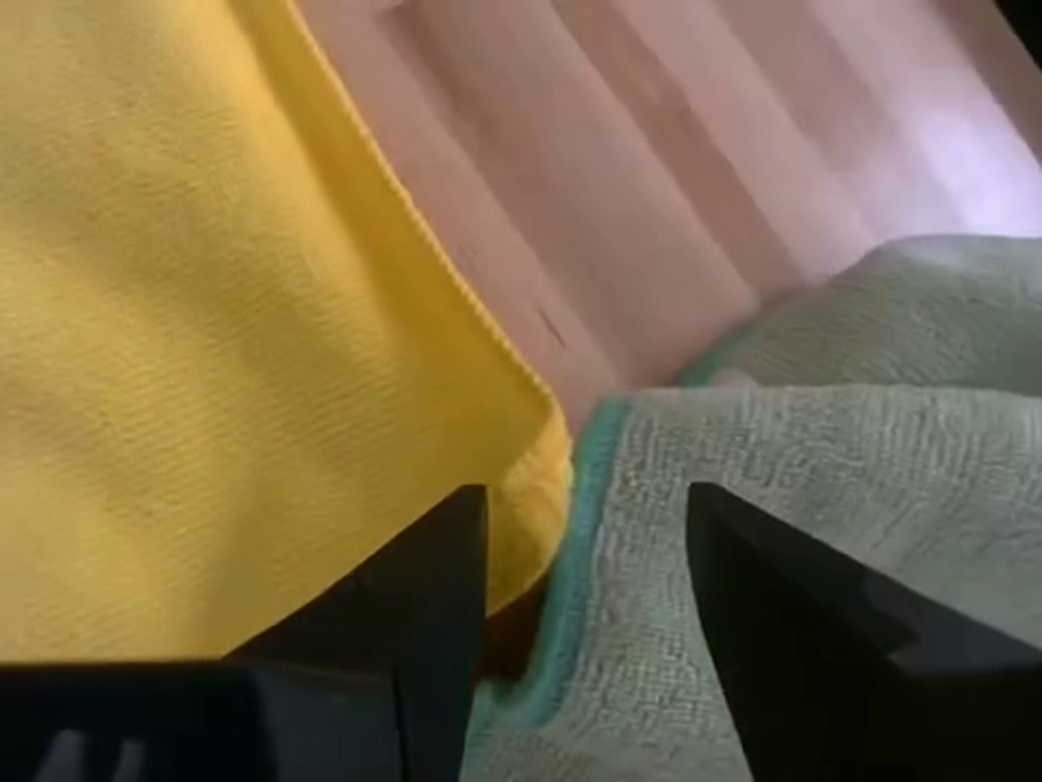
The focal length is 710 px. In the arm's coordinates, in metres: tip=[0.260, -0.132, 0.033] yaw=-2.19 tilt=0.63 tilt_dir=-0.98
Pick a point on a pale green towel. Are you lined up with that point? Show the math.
Pale green towel: at (888, 478)
Going straight down, the gripper lands at: (582, 515)
Error right in the picture ≈ 0.051 m
Error up in the picture ≈ 0.006 m
Picture right, in the arm's axes = (cos(yaw), sin(yaw)) = (cos(-2.19), sin(-2.19)) = (-0.580, -0.814)
Picture up, in the arm's axes = (-sin(yaw), cos(yaw)) = (0.814, -0.580)
Move = error right · picture right + error up · picture up = 0.051 · (-0.580, -0.814) + 0.006 · (0.814, -0.580) = (-0.025, -0.045) m
New position = tip + move = (0.260, -0.132) + (-0.025, -0.045) = (0.235, -0.177) m
Distance to move = √((-0.025)² + (-0.045)²) = 0.051 m
Lined up (within 0.02 m)? 0.051 ≥ 0.02, so no
